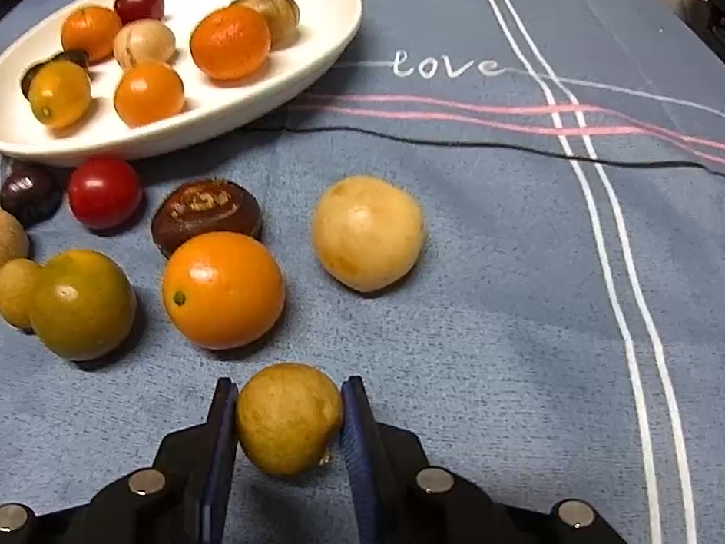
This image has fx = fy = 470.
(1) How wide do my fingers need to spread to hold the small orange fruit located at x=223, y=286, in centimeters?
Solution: 3.6 cm
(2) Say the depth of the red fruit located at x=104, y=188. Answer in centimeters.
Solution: 18.4 cm
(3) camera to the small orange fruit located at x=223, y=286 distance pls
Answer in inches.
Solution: 5.3 in
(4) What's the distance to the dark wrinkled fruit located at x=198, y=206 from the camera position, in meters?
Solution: 0.173 m
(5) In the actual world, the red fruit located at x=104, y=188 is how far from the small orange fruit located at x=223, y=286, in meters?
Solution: 0.086 m
